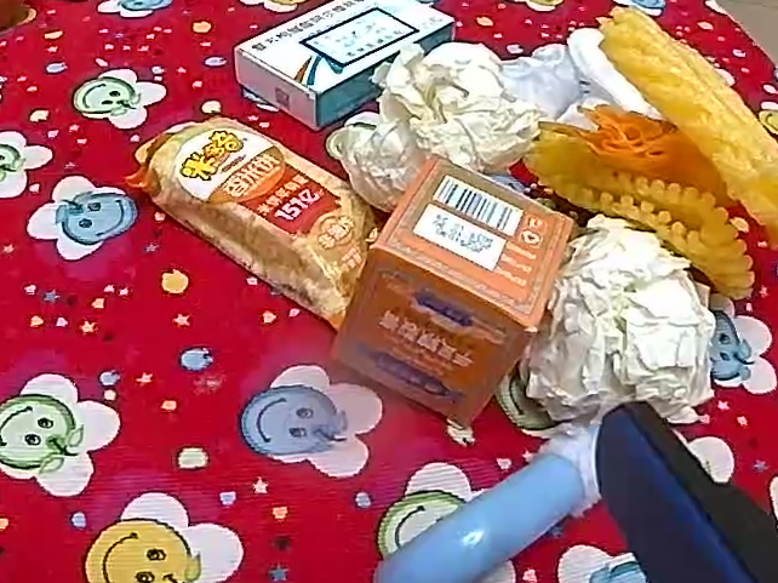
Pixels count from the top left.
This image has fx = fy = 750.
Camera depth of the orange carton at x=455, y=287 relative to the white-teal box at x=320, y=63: closer.
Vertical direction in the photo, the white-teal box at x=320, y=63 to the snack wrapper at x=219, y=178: down.
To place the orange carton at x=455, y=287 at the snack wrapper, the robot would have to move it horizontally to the left in the image.
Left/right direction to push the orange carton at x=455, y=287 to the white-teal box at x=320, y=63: left.
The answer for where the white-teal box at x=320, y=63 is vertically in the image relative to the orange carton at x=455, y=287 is up.
